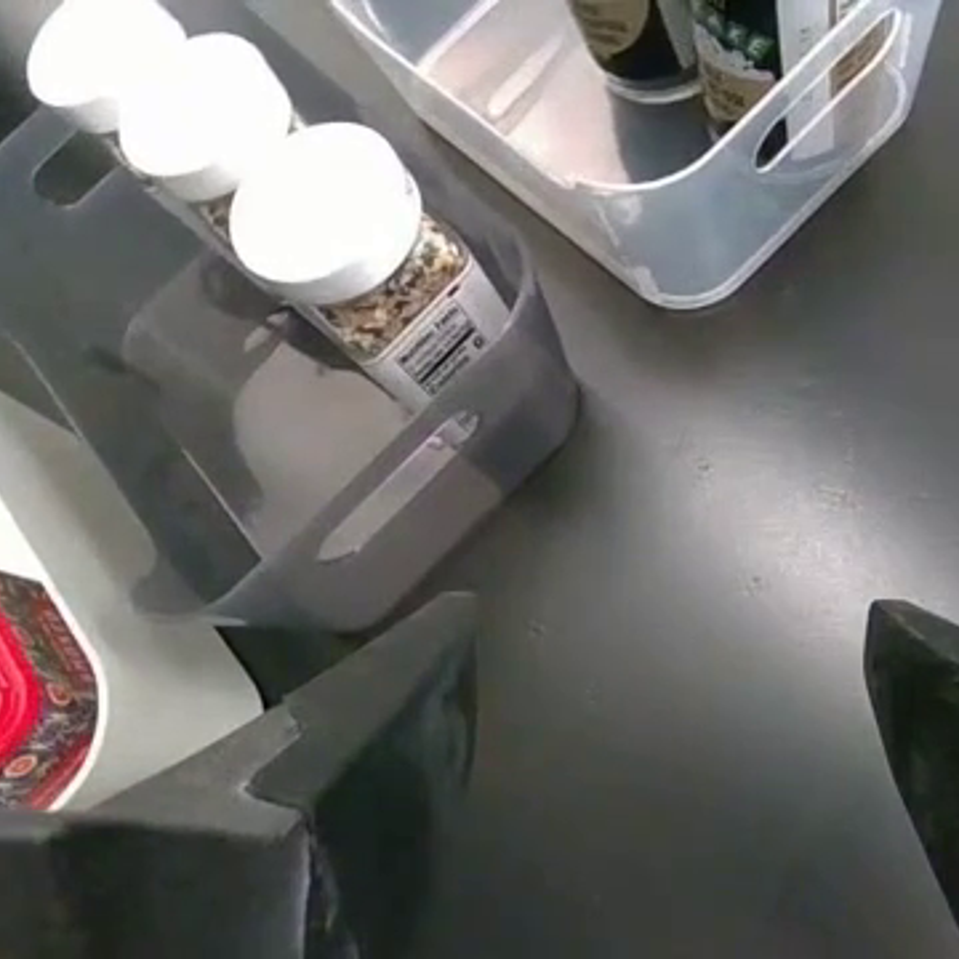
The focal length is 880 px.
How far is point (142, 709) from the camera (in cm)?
23.6
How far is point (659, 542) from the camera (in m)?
0.282
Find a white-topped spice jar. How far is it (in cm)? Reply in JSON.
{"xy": [339, 241], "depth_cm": 20.4}
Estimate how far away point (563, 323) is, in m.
0.318
